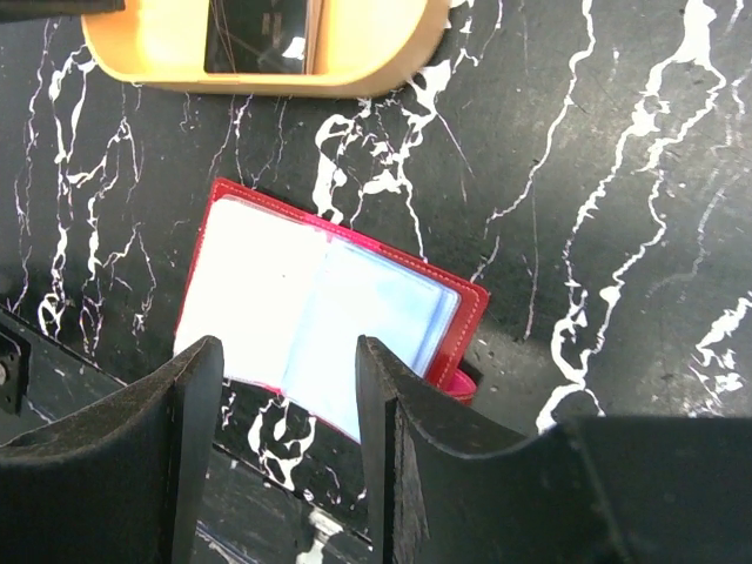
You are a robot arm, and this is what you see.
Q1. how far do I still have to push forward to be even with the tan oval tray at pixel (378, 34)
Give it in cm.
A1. 15.9 cm

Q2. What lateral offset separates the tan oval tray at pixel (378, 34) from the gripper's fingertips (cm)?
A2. right 4.1 cm

